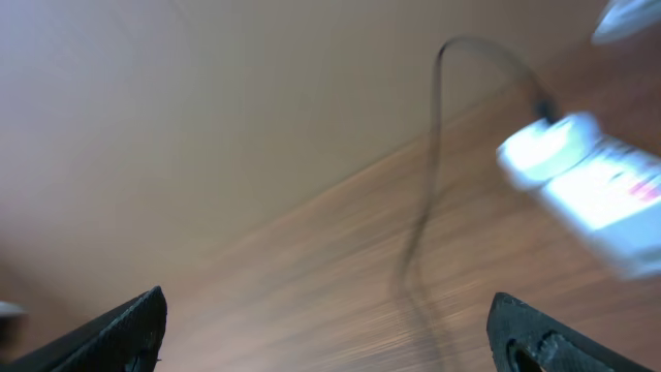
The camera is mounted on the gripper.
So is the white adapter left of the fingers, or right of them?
right

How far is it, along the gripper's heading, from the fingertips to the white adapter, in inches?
7.2

